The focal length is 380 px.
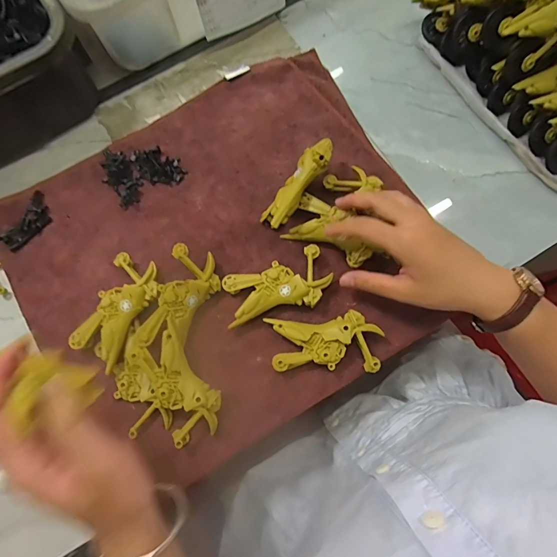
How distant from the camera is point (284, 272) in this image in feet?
1.18

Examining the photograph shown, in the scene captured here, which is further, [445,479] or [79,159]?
[79,159]

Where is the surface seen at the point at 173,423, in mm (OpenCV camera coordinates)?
(-94, 131, 342)

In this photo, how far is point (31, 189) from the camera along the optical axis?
396mm

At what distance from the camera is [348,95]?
42.6cm

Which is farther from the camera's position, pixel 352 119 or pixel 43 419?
pixel 352 119

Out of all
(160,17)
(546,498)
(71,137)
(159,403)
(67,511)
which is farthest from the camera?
(71,137)

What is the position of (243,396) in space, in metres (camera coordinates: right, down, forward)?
(-0.032, 0.109, 0.349)

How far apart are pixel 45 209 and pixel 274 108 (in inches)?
10.37

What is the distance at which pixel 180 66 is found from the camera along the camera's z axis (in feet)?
1.46

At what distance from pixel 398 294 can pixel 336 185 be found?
0.421 feet

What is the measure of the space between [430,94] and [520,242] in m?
0.19

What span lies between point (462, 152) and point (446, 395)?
0.838 ft

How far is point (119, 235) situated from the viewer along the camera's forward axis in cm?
38.9

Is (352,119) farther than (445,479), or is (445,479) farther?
(352,119)

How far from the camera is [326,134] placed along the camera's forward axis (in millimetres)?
405

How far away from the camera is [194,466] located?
1.107ft

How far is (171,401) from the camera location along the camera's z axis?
326 millimetres

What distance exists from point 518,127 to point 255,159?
0.27 m

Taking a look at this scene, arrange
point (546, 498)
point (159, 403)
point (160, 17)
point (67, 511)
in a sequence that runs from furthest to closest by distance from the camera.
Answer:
point (160, 17) > point (159, 403) > point (67, 511) > point (546, 498)

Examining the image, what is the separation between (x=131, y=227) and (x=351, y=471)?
0.32 m

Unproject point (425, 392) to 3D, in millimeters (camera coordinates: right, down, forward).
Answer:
(149, 116, 385)

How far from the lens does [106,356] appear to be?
33.9 centimetres
